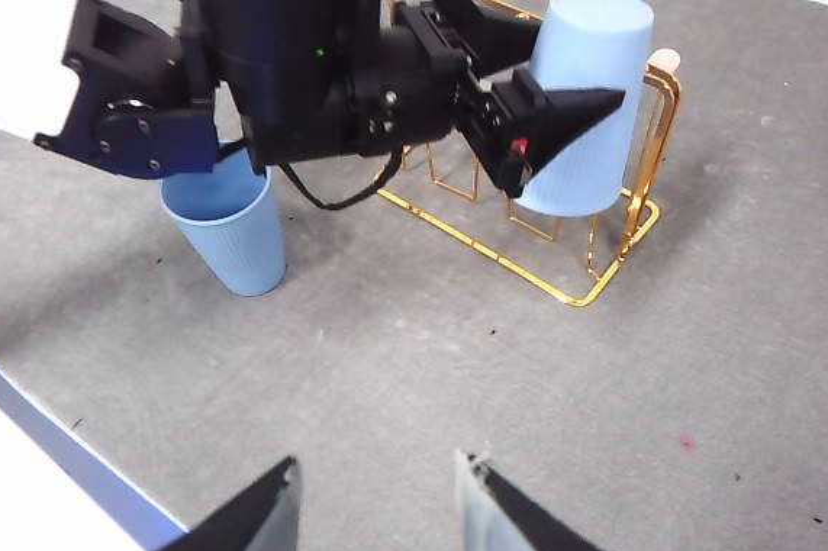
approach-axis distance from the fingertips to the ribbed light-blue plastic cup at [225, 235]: 34.9 centimetres
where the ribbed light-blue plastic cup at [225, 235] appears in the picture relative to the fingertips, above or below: above
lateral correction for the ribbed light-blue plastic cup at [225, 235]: left
